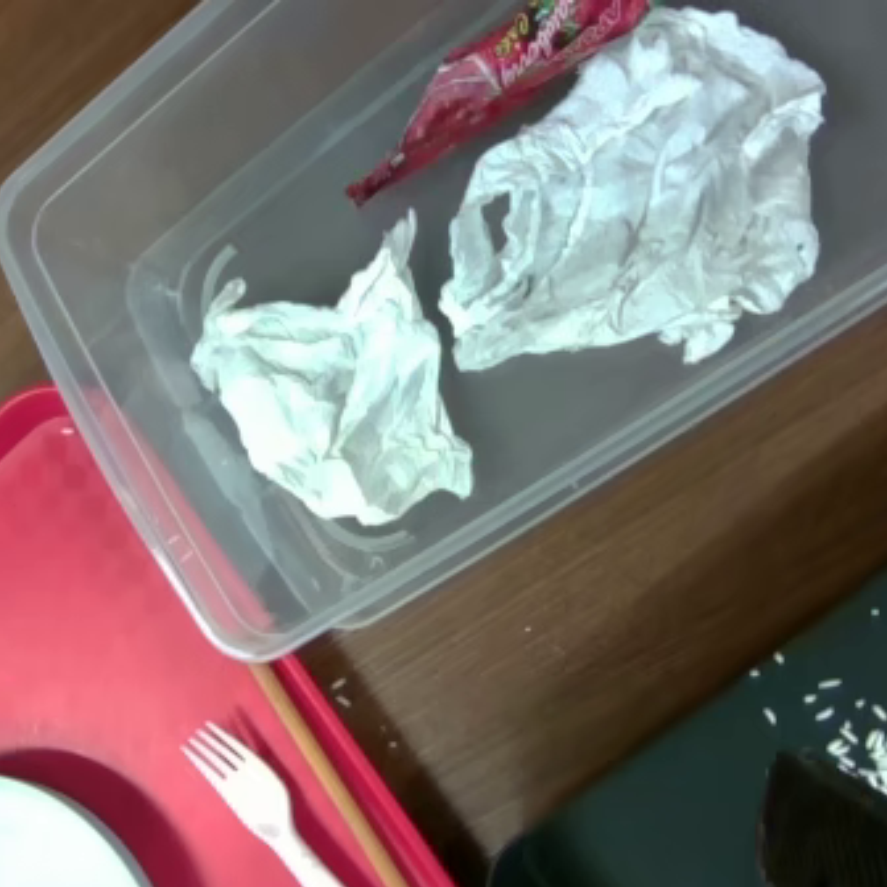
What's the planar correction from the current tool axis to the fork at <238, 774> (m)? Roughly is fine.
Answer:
In the gripper's frame, pointing the fingers straight at the fork at <238, 774> calls for a shift of 0.05 m to the left and 0.20 m down.
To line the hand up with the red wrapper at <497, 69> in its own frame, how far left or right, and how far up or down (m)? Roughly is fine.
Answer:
Shift 0.05 m to the right and 0.08 m up.
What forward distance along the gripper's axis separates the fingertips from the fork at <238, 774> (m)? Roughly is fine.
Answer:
0.20 m ahead.
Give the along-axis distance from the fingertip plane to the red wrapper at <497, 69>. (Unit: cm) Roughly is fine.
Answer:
Something like 28 cm.
